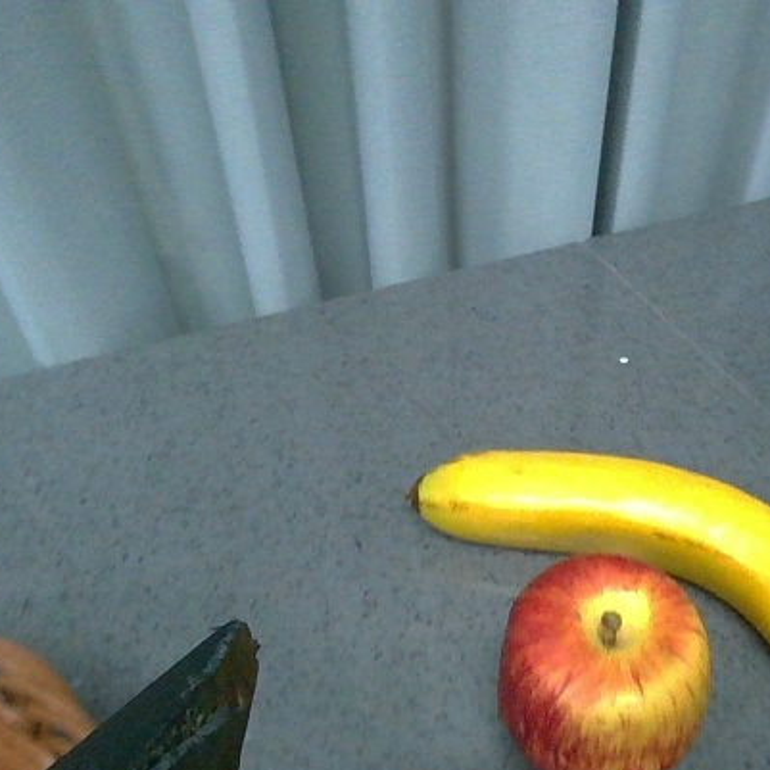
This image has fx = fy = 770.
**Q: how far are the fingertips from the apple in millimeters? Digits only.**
131

